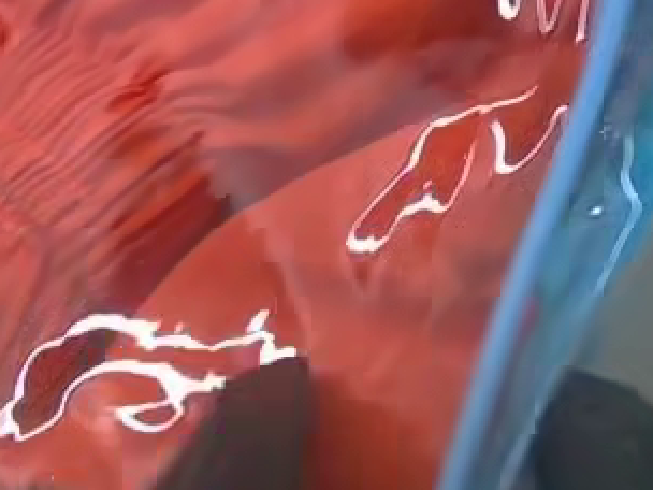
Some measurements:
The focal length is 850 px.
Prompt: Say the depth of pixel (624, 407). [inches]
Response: approximately 2.9 inches

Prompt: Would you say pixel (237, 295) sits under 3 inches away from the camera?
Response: no

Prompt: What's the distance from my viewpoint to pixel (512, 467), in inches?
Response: approximately 3.1 inches

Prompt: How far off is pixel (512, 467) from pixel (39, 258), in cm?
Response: approximately 8.0 centimetres

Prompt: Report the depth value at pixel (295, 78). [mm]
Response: approximately 119 millimetres

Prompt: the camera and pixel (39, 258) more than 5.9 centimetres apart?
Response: yes

